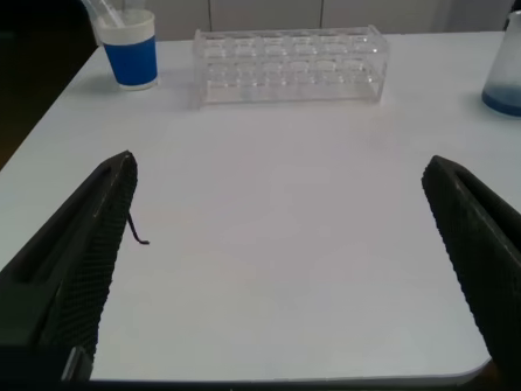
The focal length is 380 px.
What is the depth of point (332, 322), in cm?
26.0
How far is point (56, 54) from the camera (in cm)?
264.2
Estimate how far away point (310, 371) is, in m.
0.235
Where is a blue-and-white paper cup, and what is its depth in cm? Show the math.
Location: (127, 41)
Edges: (124, 13), (129, 89)
Apparent size = √((129 − 124)² + (89 − 13)²) = 76 px
Real size ≈ 10.3 cm
Distance = focal length × real size ÷ apparent size = 380 × 10.3 ÷ 76 = 51.5 cm
